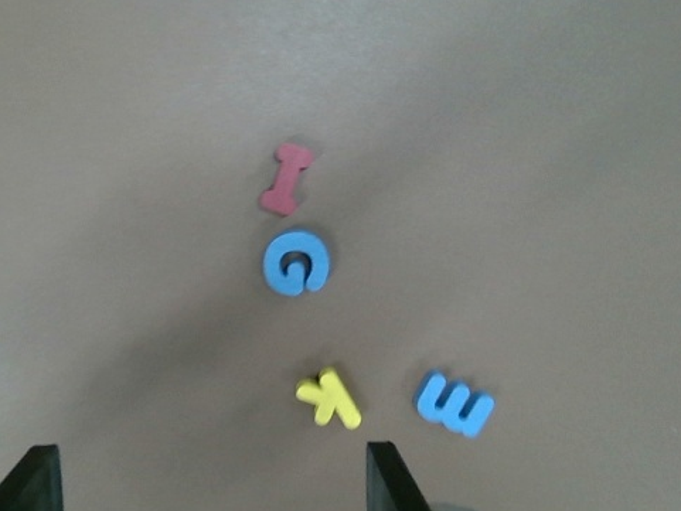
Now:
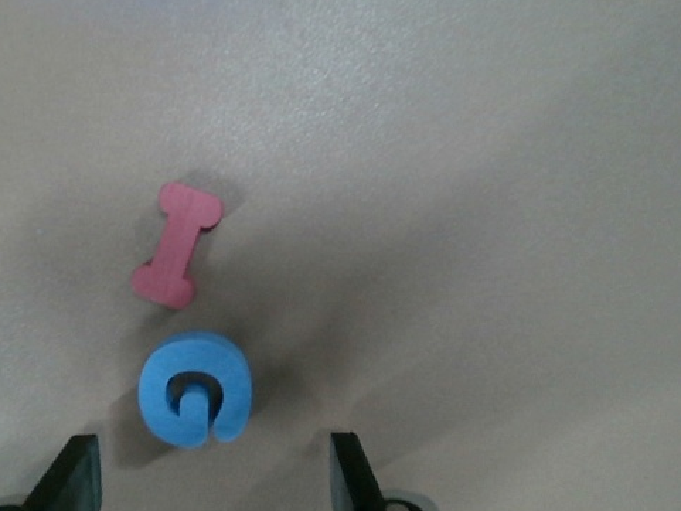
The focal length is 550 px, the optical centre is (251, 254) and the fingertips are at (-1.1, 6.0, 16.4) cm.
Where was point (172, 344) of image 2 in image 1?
[283, 235]
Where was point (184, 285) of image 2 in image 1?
[291, 201]
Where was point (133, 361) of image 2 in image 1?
[258, 247]
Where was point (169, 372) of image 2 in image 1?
[281, 252]
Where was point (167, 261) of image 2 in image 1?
[281, 188]
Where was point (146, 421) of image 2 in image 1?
[268, 279]
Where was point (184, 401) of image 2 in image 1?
[290, 268]
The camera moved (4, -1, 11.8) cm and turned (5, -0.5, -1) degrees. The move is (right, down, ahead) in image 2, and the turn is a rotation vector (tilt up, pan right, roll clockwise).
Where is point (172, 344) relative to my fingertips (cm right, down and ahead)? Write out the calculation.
In image 1: (283, 235)
Lens distortion: small
Without the rotation = (283, 235) rotated by (-5, 0.5, 1) degrees = (288, 284)
Disparity in x = 288 − 172 = 116 px
Pixels from centre = 288 − 251 = 37 px
Depth = (focal length × move right − pixels from centre × move ahead) / disparity = (550 × 4 − 37 × 11.8) / 116 = (2200 − 436.6) / 116 = 1763.4 / 116 = 15.2 cm
Right of the camera = (x − centre x) × depth / focal length = (172 − 251) × 15.2 / 550 = -2.2 cm
Down from the camera = (y − centre y) × depth / focal length = (344 − 254) × 15.2 / 550 = 2.5 cm
Offset = (right, down, depth) − fingertips = (-2.2, 2.5, 15.2) − (-1.1, 6.0, 16.4) = (-1.1, -3.5, -1.2) cm
Between the fingers? no
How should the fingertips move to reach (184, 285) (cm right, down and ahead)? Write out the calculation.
In image 1: (291, 201)
Lens distortion: small
Without the rotation = (291, 201) rotated by (-5, 0.5, 1) degrees = (296, 250)
Disparity in x = 296 − 184 = 112 px
Pixels from centre = 296 − 251 = 45 px
Depth = (focal length × move right − pixels from centre × move ahead) / disparity = (550 × 4 − 45 × 11.8) / 112 = (2200 − 531) / 112 = 1669 / 112 = 14.9 cm
Right of the camera = (x − centre x) × depth / focal length = (184 − 251) × 14.9 / 550 = -1.8 cm
Down from the camera = (y − centre y) × depth / focal length = (285 − 254) × 14.9 / 550 = 0.8 cm
Offset = (right, down, depth) − fingertips = (-1.8, 0.8, 14.9) − (-1.1, 6.0, 16.4) = (-0.7, -5.2, -1.5) cm
Between the fingers? no
